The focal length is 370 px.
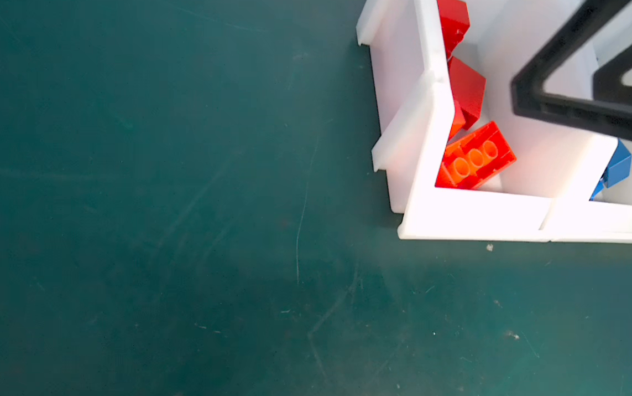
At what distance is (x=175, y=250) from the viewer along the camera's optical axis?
0.644ft

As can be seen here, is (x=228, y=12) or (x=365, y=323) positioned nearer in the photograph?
(x=365, y=323)

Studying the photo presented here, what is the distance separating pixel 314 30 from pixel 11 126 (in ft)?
0.544

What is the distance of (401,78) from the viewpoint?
213 mm

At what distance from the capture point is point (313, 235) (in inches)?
8.48

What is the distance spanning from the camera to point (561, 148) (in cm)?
21.1

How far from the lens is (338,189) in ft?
0.754

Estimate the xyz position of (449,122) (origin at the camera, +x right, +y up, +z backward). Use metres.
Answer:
(0.061, 0.031, -0.167)

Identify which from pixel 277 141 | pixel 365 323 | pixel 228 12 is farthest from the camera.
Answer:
pixel 228 12

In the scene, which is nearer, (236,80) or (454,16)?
(236,80)

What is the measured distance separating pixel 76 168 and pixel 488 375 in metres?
0.243

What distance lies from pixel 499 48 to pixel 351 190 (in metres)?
0.156

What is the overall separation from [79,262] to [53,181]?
37 mm

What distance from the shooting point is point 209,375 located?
0.580 ft

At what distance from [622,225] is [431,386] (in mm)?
183

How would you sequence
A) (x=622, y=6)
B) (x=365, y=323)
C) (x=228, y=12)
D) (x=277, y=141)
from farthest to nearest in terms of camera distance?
(x=228, y=12)
(x=277, y=141)
(x=365, y=323)
(x=622, y=6)

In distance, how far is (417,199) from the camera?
19.2 cm

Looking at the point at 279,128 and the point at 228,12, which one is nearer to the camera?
the point at 279,128

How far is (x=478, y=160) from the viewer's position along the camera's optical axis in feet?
0.785

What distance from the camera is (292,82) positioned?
25.1 centimetres

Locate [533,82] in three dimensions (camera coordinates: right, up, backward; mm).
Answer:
(88, 43, -144)

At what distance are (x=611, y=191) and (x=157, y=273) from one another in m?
0.341

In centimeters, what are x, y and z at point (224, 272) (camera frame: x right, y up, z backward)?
(-4.4, -3.6, -19.7)
